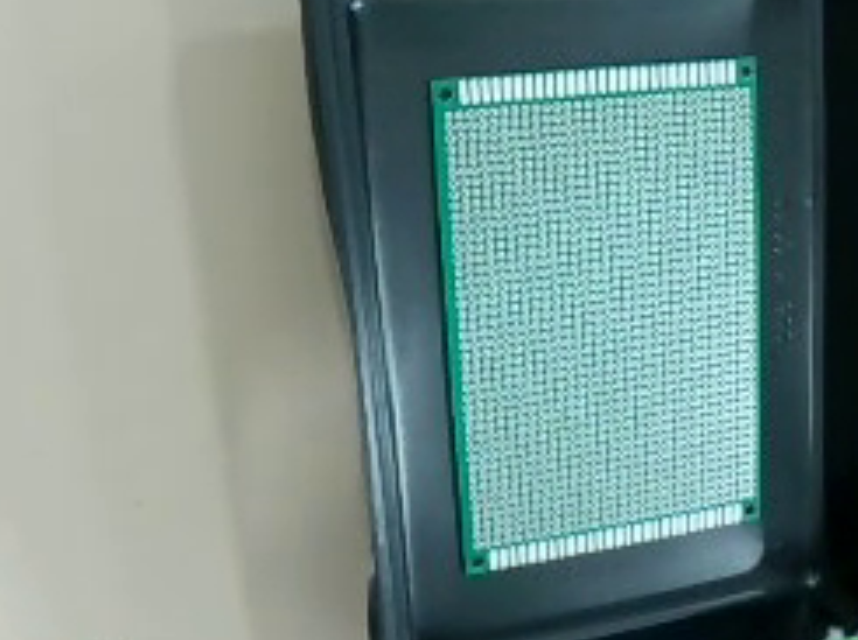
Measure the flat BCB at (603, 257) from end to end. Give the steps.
True size ≈ 12.0 cm
Endpoints: (592, 66), (621, 548)
Apparent size = √((621 - 592)² + (548 - 66)²) = 483 px
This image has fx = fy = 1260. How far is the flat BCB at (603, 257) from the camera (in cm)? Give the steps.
Distance from the camera = focal length × true size / apparent size = 1260 × 12.0 / 483 = 31.3 cm
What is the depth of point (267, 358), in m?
0.280
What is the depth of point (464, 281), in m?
0.285
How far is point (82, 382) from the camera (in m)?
0.269
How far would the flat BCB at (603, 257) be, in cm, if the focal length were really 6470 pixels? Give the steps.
Distance from the camera = focal length × true size / apparent size = 6470 × 12.0 / 483 = 160.7 cm
